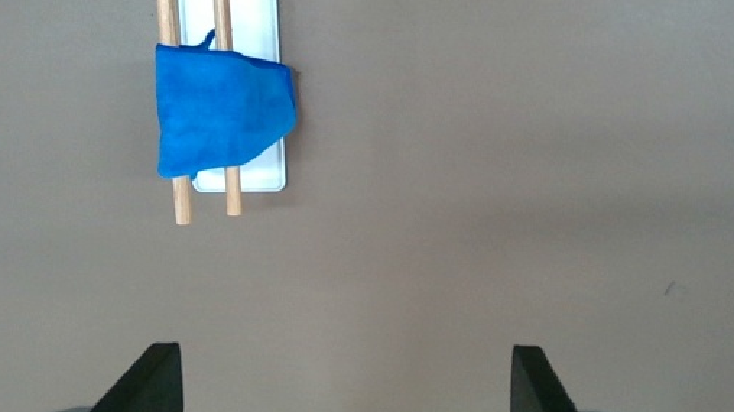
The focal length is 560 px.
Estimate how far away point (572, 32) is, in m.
0.602
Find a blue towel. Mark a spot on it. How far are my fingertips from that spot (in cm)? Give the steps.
Where the fingertips would meet: at (346, 379), depth ≈ 16.4 cm
Blue towel: at (224, 103), depth ≈ 51.4 cm
Forward = object depth - fingertip depth = 51.4 - 16.4 = 35.0 cm
Right of the fingertips ≈ -13.4 cm
Down from the fingertips ≈ -12.2 cm
Total distance = √(forward² + right² + down²) = √(35.0² + (-13.4)² + (-12.2)²) = 39.4 cm
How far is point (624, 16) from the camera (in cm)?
59.7
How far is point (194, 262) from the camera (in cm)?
66.5
